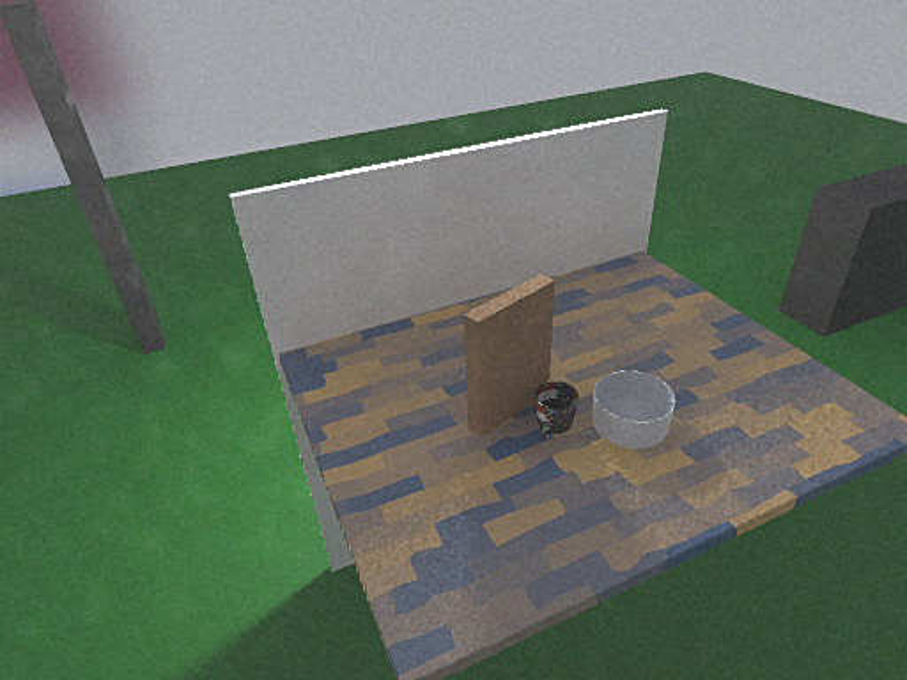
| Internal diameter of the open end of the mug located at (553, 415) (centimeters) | 7.3 |
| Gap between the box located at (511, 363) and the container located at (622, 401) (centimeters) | 9.2 |
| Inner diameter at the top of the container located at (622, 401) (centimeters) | 13.2 |
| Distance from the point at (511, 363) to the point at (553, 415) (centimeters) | 11.4 |
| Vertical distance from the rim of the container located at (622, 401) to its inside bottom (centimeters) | 6.0 |
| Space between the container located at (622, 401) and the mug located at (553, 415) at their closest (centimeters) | 2.8 |
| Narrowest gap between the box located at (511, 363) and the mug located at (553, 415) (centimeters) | 2.3 |
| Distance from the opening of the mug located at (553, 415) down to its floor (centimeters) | 6.1 |
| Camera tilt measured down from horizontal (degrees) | 36 |
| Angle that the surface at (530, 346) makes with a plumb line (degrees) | 0 |
